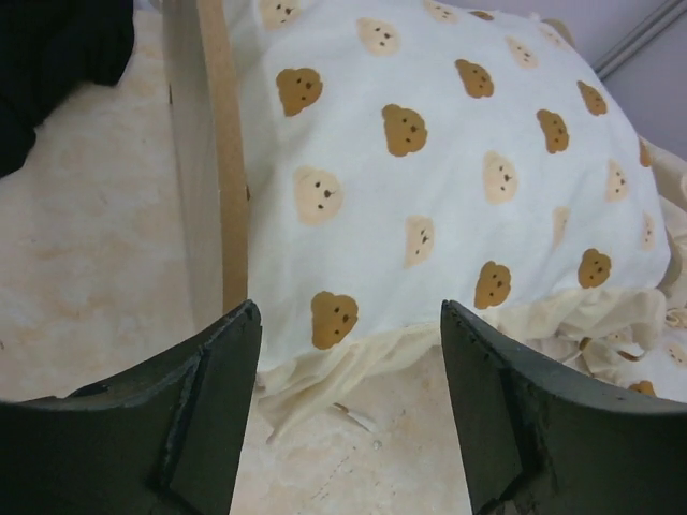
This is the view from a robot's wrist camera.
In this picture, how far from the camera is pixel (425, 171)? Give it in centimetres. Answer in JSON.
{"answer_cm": 28.9}
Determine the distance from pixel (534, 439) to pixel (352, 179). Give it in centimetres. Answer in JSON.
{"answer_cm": 22.4}
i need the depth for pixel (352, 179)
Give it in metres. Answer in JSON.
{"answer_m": 0.279}
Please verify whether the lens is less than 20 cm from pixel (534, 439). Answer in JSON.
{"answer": true}
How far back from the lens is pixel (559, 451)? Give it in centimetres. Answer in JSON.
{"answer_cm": 6.4}
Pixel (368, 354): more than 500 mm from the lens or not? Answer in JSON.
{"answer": false}
